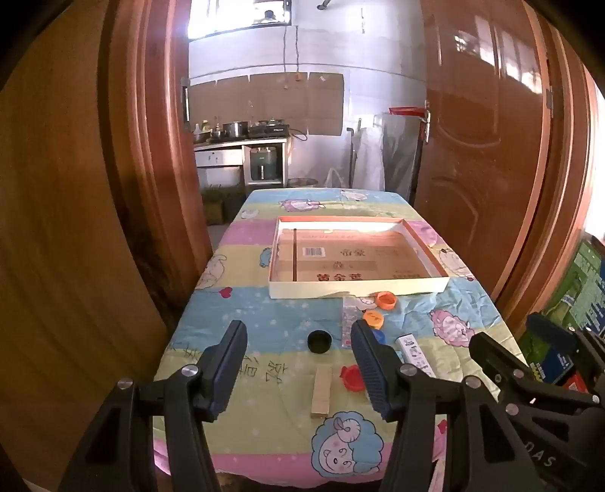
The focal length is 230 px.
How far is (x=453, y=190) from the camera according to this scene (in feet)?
2.63

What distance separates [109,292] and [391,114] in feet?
6.64

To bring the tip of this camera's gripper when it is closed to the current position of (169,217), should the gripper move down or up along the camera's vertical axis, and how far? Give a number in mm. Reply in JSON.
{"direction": "up", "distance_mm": 105}

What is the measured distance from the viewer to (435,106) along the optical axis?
80.9 centimetres

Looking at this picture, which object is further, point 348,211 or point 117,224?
point 348,211

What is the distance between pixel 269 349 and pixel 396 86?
8.275 feet

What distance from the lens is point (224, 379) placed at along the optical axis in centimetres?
7.9

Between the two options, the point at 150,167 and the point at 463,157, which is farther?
the point at 463,157

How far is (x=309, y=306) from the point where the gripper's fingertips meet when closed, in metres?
0.21

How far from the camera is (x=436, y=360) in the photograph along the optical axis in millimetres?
244

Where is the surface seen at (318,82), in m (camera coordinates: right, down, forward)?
(0.173, -1.711, 1.685)

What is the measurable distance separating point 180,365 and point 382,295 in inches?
11.85

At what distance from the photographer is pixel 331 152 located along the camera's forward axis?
2.07 meters

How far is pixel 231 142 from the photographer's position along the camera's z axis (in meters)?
1.57

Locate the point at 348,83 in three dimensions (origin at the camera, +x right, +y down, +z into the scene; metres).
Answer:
(0.460, -1.723, 1.676)

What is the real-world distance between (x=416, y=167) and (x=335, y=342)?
134.0 cm

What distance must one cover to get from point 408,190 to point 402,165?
33.6 centimetres

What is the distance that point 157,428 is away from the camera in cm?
16.7

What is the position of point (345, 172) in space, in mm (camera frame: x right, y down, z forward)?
(455, -912, 2159)

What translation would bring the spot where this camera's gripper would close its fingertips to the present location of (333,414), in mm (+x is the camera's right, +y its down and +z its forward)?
(35, 122, 74)

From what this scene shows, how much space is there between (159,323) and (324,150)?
2.19 meters

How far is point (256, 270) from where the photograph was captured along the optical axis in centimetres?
40.6

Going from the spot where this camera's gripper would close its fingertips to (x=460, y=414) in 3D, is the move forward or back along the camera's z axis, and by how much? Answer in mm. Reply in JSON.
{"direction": "back", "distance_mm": 79}

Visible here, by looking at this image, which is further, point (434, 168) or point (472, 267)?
point (434, 168)

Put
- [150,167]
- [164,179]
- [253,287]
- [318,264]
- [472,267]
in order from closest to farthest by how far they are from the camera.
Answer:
[150,167] < [164,179] < [253,287] < [318,264] < [472,267]

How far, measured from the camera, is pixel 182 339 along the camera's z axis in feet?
0.90

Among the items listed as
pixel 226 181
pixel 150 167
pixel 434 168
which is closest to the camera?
pixel 150 167
